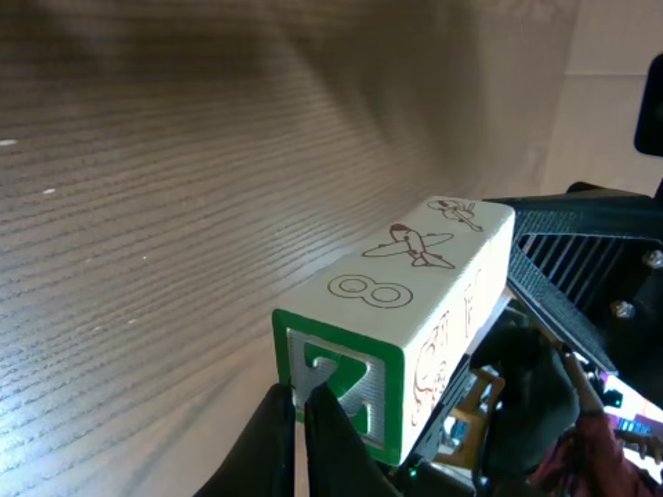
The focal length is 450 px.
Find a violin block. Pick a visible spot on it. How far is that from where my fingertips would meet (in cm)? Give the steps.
Where the fingertips would meet: pixel (297, 407), depth ~ 9.5 cm
Violin block: pixel (379, 322), depth ~ 9.3 cm
Forward = object depth - fingertip depth = 9.3 - 9.5 = -0.2 cm
Right of the fingertips ~ 1.7 cm
Down from the fingertips ~ -1.9 cm
Total distance = sqrt(forward**2 + right**2 + down**2) = sqrt((-0.2)**2 + 1.7**2 + (-1.9)**2) = 2.6 cm
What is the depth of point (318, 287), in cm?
10.3
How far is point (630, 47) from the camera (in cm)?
65.5
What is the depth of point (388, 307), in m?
0.097
